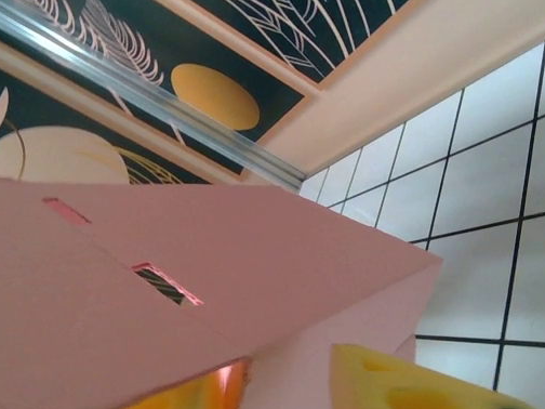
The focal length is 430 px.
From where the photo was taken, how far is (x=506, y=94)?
1.410 ft

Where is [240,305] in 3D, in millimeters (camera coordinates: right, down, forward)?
(-8, 26, 108)

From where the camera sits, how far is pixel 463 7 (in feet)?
1.500

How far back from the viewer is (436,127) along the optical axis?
515 mm

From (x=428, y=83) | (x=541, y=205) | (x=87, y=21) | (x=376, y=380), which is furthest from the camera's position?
(x=87, y=21)

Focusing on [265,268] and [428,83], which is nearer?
[265,268]

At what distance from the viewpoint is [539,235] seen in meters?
0.318

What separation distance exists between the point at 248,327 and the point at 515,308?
277 millimetres

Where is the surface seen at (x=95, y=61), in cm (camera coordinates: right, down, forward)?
(-33.3, -27.0, 79.9)

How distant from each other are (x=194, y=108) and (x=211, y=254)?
0.752 metres

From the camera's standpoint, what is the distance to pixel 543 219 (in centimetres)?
32.1

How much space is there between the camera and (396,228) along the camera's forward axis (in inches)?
19.19

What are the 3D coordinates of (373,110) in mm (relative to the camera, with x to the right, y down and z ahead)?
(154, -142, 655)

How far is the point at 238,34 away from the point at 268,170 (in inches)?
13.08

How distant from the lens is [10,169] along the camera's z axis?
720 mm

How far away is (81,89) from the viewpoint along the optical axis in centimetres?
79.6

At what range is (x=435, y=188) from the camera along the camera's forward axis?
458mm

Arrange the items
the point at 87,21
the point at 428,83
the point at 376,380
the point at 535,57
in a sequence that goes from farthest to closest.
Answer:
the point at 87,21, the point at 428,83, the point at 535,57, the point at 376,380

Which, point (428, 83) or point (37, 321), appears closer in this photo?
point (37, 321)

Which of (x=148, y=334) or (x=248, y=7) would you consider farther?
(x=248, y=7)

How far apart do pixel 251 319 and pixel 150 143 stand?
0.774 m

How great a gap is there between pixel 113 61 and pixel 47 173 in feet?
0.793

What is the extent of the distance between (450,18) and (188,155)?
53.7 centimetres
